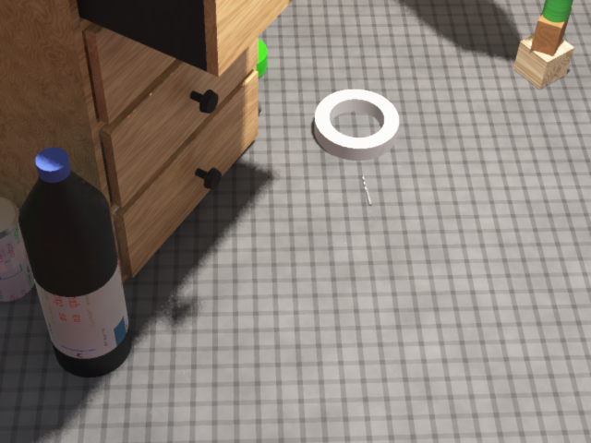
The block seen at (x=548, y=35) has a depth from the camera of 143 centimeters.
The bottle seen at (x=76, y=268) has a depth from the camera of 100 centimeters.
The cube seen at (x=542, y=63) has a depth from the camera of 145 centimeters.
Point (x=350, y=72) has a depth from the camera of 150 centimeters.
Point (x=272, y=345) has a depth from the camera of 119 centimeters.
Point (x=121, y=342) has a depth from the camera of 114 centimeters.
